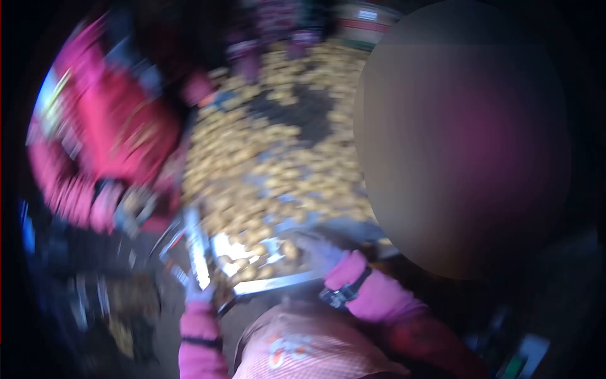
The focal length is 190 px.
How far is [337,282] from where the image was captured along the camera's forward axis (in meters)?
0.343

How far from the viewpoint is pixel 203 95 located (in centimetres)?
54.5

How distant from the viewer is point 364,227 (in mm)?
539

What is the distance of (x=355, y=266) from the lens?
0.333m

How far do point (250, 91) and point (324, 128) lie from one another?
330mm

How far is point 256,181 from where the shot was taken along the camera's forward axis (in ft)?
1.759

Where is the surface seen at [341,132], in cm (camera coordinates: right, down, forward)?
(8.8, -22.7, 62.8)

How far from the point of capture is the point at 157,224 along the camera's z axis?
47.5cm

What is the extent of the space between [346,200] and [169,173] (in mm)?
574

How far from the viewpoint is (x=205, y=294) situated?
0.350m

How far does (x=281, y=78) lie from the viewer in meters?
0.690

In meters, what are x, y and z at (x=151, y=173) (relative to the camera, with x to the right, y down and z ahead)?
(-0.491, -0.078, 0.422)

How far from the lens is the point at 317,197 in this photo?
0.548m

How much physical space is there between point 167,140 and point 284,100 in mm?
436

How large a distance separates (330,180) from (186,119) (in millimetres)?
547

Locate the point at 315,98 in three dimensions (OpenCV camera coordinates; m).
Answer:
(-0.002, -0.398, 0.691)
